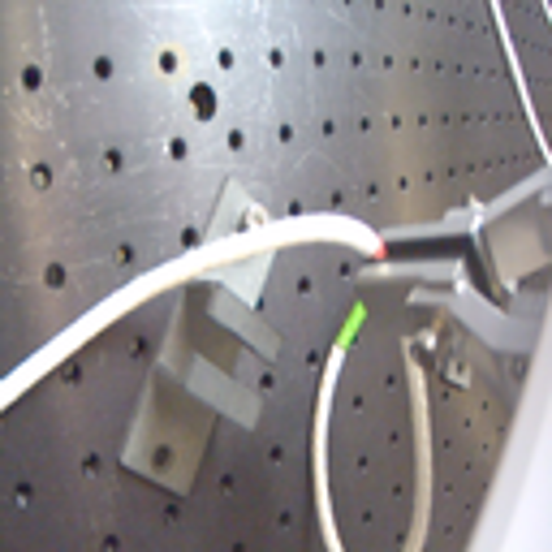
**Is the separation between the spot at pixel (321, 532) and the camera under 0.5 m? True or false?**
true

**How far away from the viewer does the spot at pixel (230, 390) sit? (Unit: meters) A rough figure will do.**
The spot at pixel (230, 390) sits about 0.14 m away.

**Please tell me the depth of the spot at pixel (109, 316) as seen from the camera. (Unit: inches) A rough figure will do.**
I'd estimate 5 in.

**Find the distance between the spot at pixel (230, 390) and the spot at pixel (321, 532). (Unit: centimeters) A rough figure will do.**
It's about 9 cm.

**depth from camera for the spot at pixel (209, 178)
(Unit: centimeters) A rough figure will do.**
Its depth is about 16 cm.

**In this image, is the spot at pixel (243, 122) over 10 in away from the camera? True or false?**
false

